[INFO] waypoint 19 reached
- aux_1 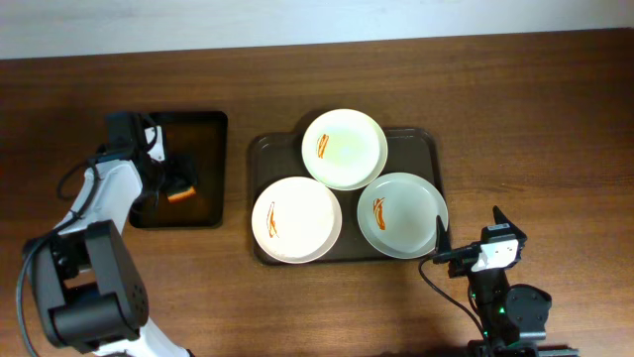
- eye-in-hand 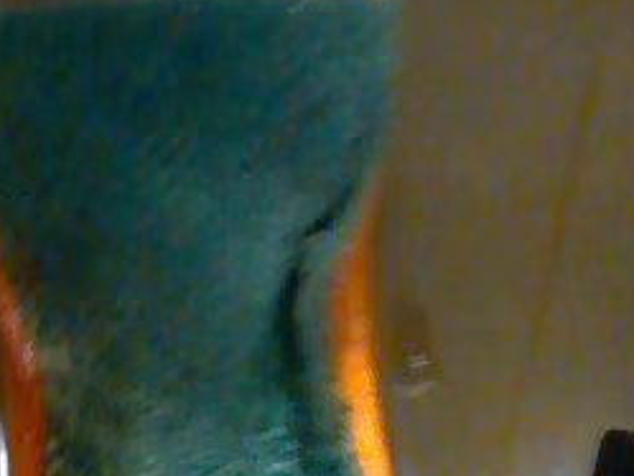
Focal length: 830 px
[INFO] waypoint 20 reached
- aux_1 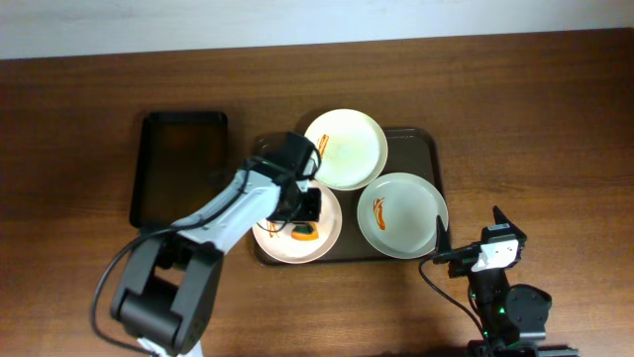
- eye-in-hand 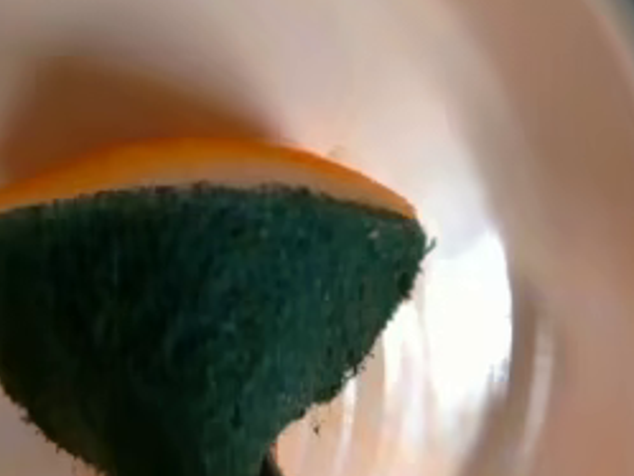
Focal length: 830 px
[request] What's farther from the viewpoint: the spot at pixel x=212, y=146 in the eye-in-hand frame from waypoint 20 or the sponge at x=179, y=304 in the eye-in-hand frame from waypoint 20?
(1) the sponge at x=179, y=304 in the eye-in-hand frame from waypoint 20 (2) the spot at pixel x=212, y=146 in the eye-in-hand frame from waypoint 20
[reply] 2
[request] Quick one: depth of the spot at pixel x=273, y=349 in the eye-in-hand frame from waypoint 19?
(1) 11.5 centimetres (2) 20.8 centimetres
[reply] 1
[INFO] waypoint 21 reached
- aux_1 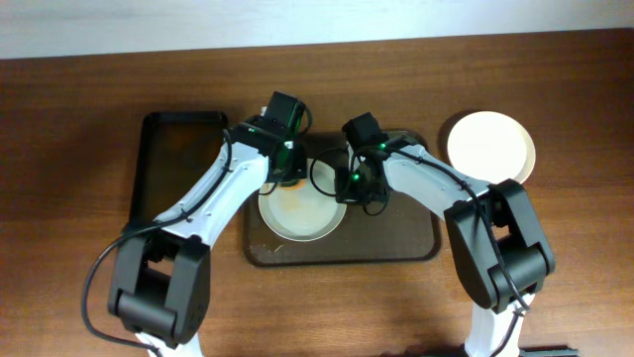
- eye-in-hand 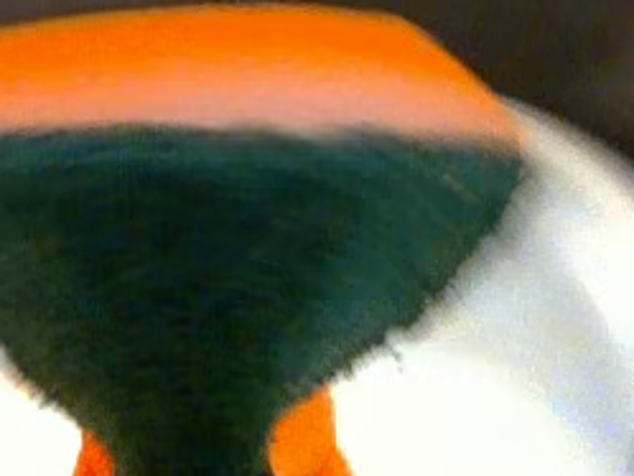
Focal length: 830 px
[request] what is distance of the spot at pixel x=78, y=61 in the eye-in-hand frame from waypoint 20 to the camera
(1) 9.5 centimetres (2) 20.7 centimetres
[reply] 1
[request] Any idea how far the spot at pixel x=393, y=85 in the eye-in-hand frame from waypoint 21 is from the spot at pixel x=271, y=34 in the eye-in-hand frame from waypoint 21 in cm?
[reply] 2.6 centimetres.
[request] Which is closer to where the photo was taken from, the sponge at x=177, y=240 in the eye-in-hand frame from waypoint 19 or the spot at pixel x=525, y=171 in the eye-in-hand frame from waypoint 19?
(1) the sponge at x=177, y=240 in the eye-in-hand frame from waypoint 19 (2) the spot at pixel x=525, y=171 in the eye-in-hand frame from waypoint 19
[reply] 1
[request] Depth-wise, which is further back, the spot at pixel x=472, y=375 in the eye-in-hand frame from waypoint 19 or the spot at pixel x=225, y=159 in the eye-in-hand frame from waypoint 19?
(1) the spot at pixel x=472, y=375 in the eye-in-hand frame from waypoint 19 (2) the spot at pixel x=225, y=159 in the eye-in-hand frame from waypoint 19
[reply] 1
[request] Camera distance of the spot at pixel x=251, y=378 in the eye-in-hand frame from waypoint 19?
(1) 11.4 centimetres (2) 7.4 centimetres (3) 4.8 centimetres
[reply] 1
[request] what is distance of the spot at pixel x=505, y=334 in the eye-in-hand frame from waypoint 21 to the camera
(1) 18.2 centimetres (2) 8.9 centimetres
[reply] 1
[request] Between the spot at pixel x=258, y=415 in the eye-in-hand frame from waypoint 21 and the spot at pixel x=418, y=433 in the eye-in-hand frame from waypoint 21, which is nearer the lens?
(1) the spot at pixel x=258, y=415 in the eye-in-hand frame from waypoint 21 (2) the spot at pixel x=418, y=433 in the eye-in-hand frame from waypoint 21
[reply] 1
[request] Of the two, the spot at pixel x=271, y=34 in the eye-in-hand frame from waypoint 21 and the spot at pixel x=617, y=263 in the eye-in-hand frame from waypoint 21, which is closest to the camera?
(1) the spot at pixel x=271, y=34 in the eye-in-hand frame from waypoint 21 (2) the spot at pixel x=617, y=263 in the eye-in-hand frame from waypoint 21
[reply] 1
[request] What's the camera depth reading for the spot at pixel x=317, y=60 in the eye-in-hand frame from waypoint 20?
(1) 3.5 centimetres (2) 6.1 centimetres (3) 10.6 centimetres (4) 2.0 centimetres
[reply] 3
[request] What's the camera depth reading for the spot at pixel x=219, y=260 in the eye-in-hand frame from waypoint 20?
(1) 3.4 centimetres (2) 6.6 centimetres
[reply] 2
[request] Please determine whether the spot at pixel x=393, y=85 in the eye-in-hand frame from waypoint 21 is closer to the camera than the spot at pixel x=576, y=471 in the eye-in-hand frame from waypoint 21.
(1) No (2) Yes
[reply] 2
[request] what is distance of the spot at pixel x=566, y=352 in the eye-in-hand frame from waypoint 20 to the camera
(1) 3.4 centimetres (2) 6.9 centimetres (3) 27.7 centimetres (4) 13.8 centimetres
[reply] 4
